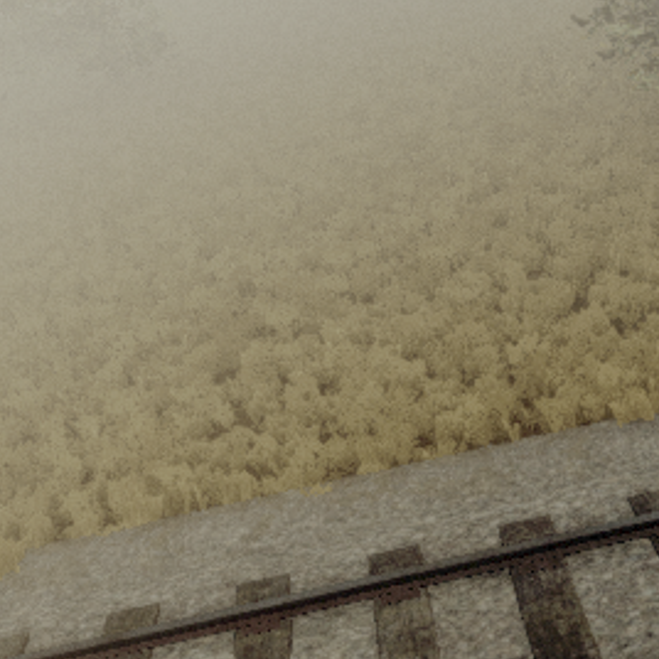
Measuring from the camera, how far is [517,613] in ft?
23.4

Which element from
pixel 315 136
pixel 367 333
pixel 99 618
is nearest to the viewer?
pixel 99 618

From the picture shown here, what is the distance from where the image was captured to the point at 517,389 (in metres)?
10.6

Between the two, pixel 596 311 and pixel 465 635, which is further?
pixel 596 311

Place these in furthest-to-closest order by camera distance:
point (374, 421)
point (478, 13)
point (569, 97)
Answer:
point (478, 13), point (569, 97), point (374, 421)

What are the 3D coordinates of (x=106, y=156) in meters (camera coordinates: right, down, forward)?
(-6.19, -4.94, 23.32)

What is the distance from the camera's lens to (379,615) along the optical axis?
7474 mm

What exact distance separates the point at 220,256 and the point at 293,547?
850 cm

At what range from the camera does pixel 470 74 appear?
22888 millimetres

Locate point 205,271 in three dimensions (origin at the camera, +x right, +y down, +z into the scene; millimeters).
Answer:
(-2354, -1137, 15856)

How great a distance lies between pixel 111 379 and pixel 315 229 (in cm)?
560

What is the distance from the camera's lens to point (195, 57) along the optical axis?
33991mm

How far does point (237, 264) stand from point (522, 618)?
10.3 metres

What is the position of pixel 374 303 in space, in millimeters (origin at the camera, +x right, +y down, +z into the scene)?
(863, -455, 13816)

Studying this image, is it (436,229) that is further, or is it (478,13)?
(478,13)

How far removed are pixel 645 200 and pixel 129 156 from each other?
15.4 m

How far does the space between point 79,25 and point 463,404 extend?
24123mm

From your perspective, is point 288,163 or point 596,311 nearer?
point 596,311

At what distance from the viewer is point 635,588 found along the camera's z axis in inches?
277

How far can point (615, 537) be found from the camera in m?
7.46

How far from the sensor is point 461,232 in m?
15.0

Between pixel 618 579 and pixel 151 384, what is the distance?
28.1ft
